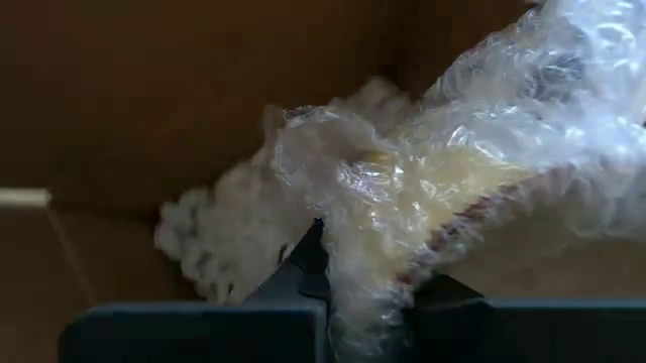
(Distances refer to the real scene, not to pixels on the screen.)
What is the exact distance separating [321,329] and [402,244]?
0.03 m

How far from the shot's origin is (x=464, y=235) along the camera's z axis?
0.07m

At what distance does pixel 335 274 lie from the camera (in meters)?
0.07

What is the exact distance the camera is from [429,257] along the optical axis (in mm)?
64

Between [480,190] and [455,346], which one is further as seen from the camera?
[480,190]

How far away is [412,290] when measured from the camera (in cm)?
6.1

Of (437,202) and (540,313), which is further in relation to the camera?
(437,202)

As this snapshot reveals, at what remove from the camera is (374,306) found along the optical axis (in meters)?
0.06

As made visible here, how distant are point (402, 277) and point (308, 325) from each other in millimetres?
35

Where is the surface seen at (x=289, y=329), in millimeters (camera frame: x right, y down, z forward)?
(-4, 15, 34)

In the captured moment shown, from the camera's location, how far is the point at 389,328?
6.1cm

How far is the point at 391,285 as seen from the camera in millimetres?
63

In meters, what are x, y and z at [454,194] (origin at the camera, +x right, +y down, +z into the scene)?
(0.028, 0.002, 0.069)

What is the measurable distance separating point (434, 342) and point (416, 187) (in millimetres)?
36

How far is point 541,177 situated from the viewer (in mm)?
69

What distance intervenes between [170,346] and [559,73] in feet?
0.34

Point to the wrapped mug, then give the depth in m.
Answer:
(444, 203), 0.068 m
